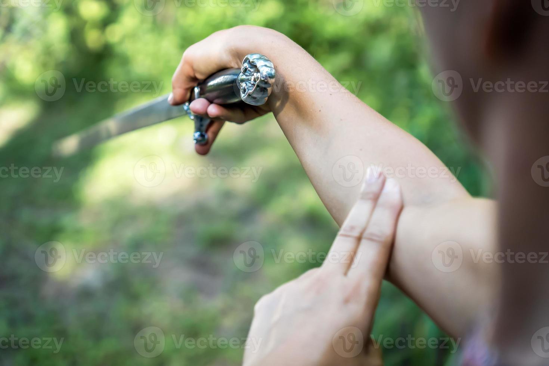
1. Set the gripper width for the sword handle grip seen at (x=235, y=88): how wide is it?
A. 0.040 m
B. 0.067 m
A. 0.040 m
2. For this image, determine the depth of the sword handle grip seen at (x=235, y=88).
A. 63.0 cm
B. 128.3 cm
A. 63.0 cm
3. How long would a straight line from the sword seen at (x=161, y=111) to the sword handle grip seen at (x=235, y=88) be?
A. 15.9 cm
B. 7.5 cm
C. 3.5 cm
A. 15.9 cm
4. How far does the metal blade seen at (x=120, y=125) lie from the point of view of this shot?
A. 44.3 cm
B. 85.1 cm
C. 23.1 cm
B. 85.1 cm
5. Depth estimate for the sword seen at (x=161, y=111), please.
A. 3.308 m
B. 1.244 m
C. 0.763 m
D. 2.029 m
C. 0.763 m
